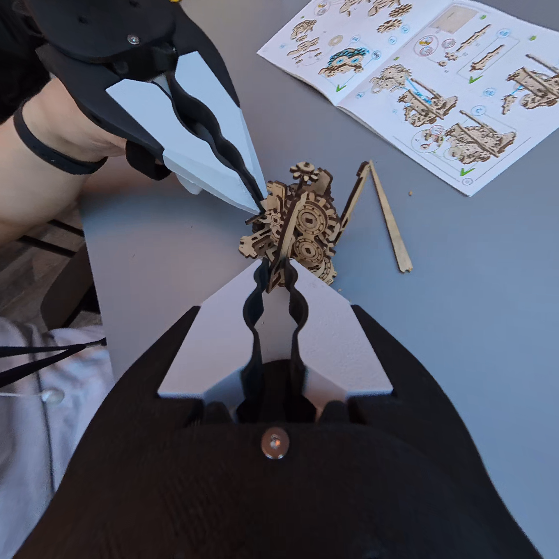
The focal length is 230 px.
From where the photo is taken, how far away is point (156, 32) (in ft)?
0.45

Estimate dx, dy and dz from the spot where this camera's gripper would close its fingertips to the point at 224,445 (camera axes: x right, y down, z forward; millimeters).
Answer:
(-10, 48, -103)

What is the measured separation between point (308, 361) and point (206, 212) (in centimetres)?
22.5

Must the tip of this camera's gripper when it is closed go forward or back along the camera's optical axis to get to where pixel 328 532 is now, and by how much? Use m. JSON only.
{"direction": "back", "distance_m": 0.114}

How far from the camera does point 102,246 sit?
29.5 centimetres

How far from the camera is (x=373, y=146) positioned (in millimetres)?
210

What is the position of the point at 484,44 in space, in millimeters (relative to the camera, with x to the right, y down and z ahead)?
(174, -199, 199)

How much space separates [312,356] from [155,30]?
7.76 inches

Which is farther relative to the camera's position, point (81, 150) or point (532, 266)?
point (81, 150)

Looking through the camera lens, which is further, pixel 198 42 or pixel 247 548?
pixel 198 42

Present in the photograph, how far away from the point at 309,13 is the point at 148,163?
11.75 inches

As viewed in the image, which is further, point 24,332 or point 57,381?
point 24,332

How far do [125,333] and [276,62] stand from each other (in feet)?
1.15

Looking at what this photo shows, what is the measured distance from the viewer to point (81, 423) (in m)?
0.23

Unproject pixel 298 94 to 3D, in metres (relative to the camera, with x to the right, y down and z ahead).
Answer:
(0.021, -0.201, 0.255)

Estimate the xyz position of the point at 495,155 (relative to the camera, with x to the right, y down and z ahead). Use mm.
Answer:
(161, -93, 175)

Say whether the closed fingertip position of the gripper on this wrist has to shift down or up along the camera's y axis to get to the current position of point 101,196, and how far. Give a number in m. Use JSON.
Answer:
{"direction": "up", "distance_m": 0.101}

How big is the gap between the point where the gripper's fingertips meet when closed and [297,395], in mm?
94

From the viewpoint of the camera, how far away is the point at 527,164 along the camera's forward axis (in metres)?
0.17

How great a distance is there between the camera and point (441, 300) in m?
0.16

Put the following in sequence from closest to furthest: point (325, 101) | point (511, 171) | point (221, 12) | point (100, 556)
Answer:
point (100, 556) < point (511, 171) < point (325, 101) < point (221, 12)

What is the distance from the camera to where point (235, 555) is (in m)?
0.04

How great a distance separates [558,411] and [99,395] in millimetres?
362

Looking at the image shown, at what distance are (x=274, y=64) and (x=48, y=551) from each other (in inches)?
15.09

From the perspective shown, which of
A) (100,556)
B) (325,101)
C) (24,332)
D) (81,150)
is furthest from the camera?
(24,332)

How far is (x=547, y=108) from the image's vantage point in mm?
172

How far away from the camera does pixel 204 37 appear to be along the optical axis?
0.490 feet
